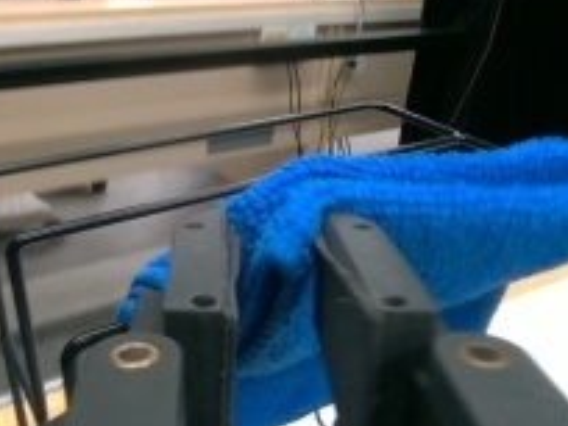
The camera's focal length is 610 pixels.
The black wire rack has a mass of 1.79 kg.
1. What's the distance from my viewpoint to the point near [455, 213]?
132mm
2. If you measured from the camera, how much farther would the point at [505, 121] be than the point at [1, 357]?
329mm
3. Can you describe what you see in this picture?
A dark two-fingered gripper is at a fuzzy blue cloth draped by a black wire rack, with cables and a pale surface blurred in the background.
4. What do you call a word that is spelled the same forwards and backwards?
It is called a palindrome.
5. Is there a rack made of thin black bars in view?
Yes, there is.
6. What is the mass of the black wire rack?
The black wire rack has a mass of 1.79 kg.
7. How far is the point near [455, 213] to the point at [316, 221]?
36mm
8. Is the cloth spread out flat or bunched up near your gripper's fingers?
It is bunched up near the fingers.
